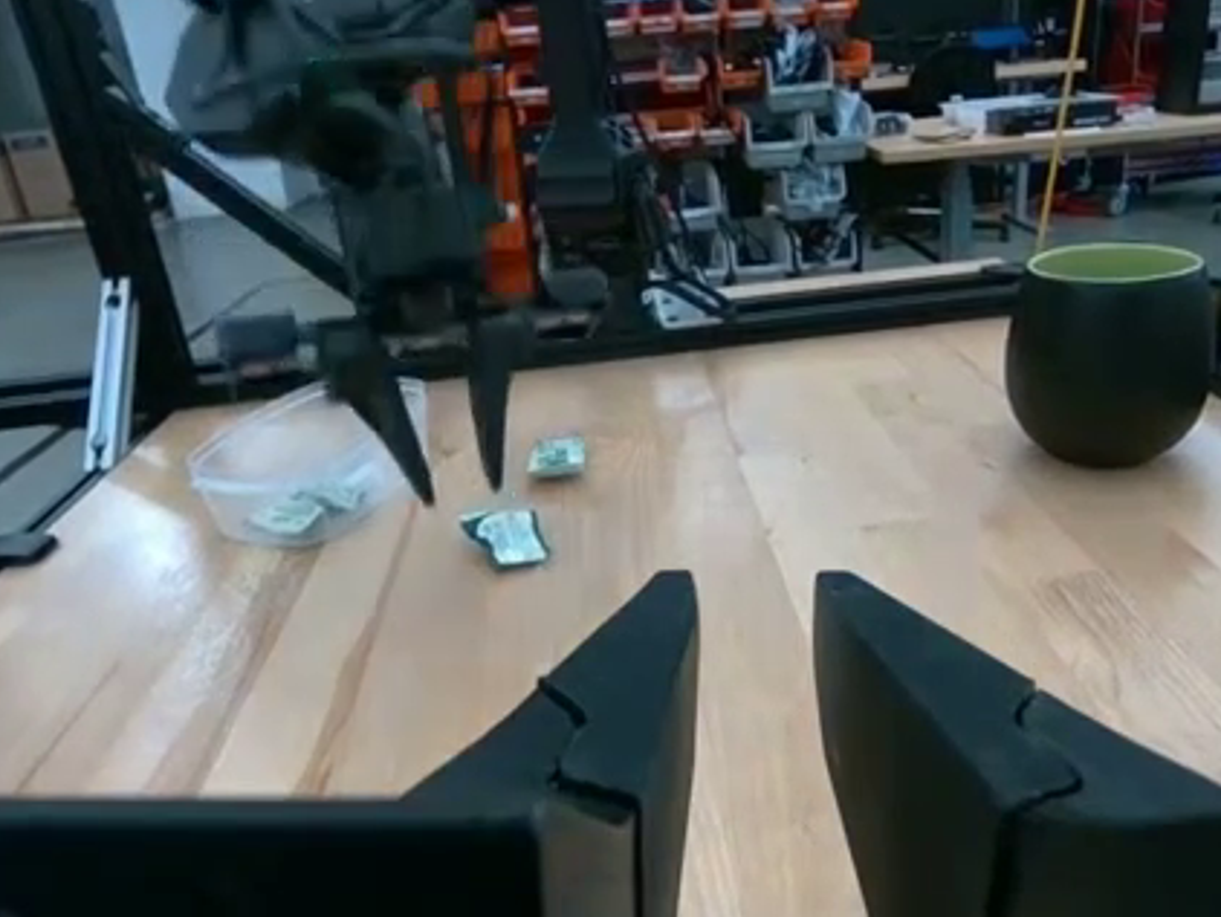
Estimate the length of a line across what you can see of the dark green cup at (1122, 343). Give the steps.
Physical span ~ 12.3 cm
Endpoints: (1122, 244), (1122, 467)
Apparent span = 467 - 244 = 223 px
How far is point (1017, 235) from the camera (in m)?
3.646
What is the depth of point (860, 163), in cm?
246.8
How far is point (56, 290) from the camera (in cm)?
400.9
